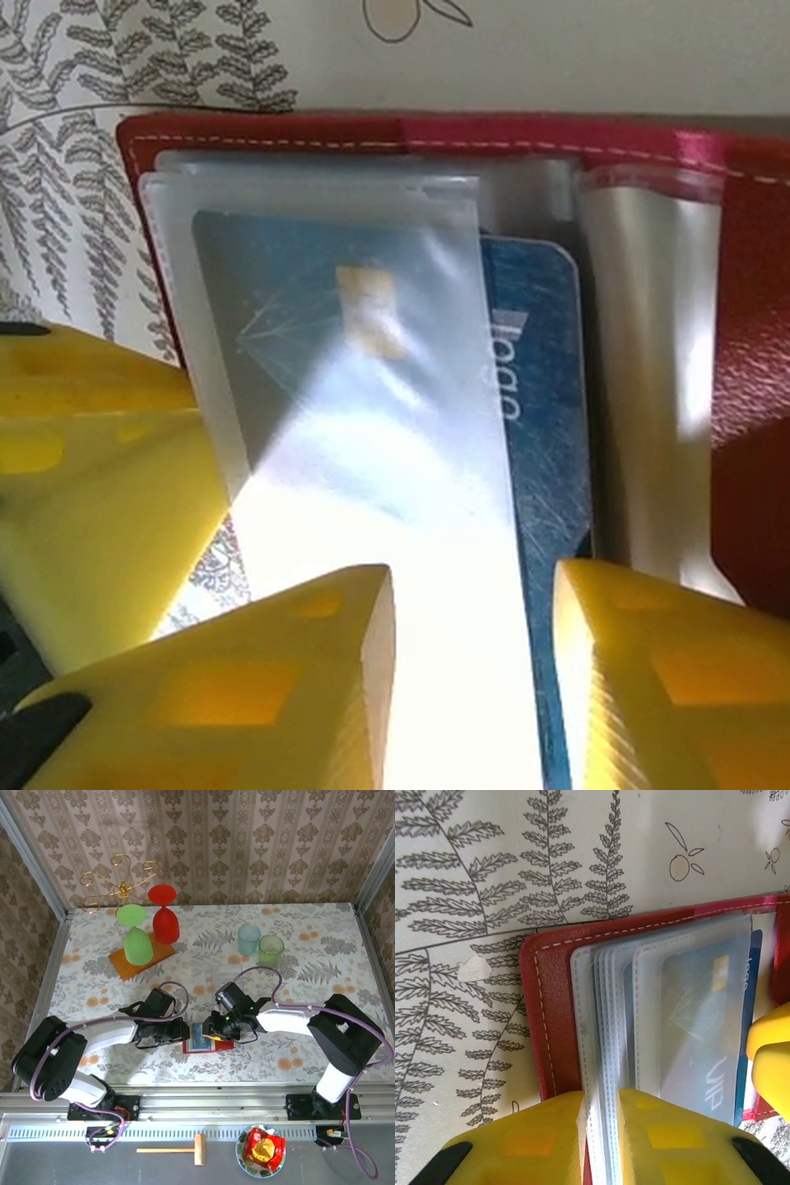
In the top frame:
Query: What 3D move, in the hand's own frame, puts the fingertips on the blue credit card @ 535,418? No need to be exact. Reply in plain English.
Result: The displacement from the fingertips to the blue credit card @ 535,418 in the end-effector frame is 1 cm to the right, 2 cm up and 0 cm forward.
